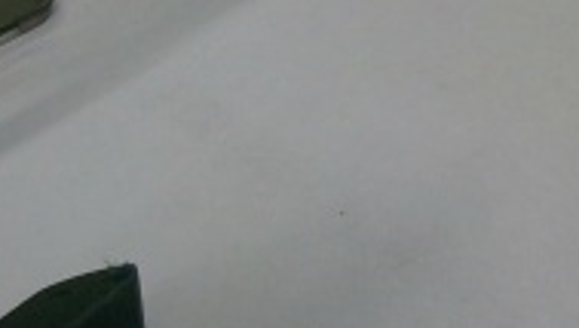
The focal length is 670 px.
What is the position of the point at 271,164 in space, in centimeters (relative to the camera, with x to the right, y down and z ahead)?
(-0.4, 0.0, 15.9)

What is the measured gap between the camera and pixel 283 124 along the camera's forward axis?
0.550ft

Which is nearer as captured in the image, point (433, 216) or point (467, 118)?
point (433, 216)

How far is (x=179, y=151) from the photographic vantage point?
0.162m

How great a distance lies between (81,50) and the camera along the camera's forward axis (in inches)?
7.30

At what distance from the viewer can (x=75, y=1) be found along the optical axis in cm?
20.0

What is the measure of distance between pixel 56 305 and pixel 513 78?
14.1 cm

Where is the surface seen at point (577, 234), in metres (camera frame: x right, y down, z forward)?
(0.066, 0.016, 0.144)

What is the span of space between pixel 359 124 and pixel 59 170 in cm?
6.9

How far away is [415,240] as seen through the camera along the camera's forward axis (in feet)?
0.471

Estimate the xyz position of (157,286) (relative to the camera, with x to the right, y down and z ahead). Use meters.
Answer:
(-0.026, 0.025, 0.137)

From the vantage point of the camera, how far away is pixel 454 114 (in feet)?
0.557

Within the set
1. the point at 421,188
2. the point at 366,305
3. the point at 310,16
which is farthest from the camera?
the point at 310,16

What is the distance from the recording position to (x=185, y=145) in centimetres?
16.3

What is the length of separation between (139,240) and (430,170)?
2.64 inches

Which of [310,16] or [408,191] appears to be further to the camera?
[310,16]

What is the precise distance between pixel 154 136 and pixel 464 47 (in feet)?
0.287

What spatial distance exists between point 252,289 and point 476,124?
2.86 inches

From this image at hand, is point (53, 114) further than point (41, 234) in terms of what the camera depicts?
Yes

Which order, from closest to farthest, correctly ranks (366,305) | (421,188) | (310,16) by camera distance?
(366,305) < (421,188) < (310,16)

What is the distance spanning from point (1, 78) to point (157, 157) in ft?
0.154

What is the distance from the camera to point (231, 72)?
0.181 metres

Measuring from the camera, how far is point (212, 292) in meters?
0.136
